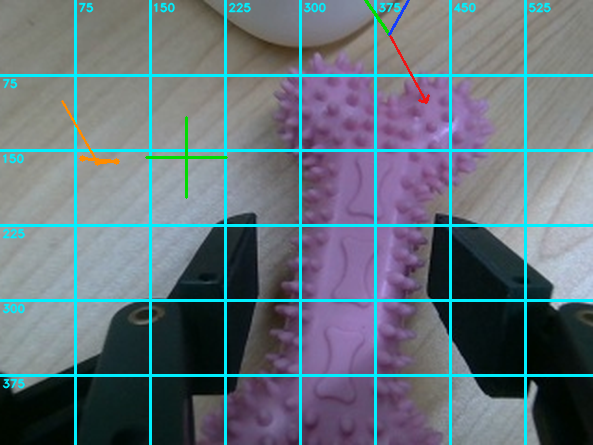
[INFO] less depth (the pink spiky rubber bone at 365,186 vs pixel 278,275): The pink spiky rubber bone at 365,186.
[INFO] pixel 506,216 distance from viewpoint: 12.1cm.
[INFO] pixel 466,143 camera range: 8.7cm.
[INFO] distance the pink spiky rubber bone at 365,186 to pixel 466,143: 2.5cm.
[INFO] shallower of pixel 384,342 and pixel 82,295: Pixel 384,342.
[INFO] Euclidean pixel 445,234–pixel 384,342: 2.9cm.
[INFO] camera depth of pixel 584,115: 12.8cm.
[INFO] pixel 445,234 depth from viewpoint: 8.7cm.
